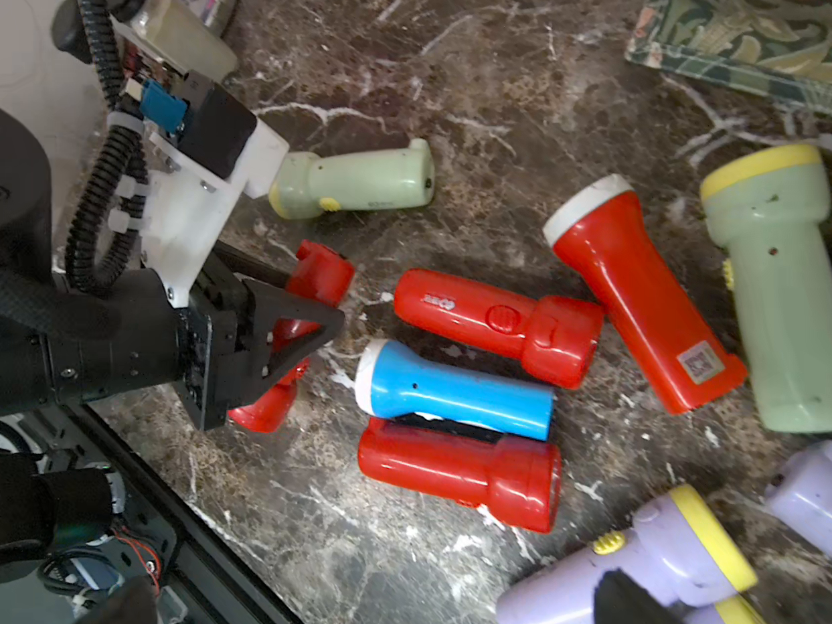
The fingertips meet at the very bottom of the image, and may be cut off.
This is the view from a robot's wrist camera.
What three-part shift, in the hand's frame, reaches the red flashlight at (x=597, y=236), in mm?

Right 114 mm, up 30 mm and forward 170 mm.

